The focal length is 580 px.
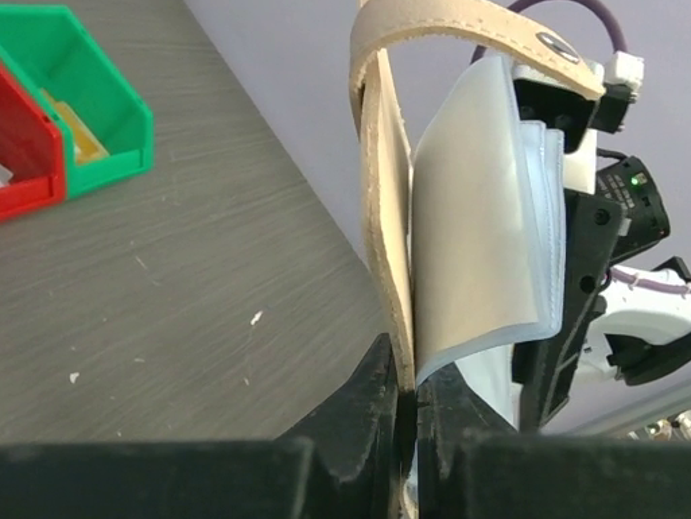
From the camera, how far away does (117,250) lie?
63.6 cm

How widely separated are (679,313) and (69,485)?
564mm

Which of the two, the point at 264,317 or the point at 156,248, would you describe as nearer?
the point at 156,248

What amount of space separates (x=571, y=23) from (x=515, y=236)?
2.483ft

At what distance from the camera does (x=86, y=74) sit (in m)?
0.663

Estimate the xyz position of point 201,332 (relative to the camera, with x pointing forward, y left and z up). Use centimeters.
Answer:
(65.6, 15.5, -8.0)

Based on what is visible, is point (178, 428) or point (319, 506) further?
point (178, 428)

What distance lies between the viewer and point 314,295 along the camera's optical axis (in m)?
0.830

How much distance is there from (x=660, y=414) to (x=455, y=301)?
2.890 feet

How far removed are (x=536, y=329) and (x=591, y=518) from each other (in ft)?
0.240

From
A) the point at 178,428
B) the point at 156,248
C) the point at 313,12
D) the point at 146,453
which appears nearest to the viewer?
the point at 146,453

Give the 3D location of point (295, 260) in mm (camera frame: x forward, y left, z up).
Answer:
(841, 68, -2)

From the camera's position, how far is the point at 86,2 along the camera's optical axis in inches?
31.88

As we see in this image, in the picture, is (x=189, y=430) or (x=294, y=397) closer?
(x=189, y=430)

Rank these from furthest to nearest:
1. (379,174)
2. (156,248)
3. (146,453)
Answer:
(156,248) → (379,174) → (146,453)

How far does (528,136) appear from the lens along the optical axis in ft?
0.407

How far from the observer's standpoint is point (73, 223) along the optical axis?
2.019 ft

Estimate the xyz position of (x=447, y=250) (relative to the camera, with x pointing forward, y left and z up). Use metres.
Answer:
(0.114, -0.021, 0.002)

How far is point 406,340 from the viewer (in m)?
0.107

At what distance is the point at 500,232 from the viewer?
110 millimetres

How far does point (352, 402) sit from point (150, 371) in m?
0.535

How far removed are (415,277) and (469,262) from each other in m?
0.013

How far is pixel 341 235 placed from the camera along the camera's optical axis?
3.151ft
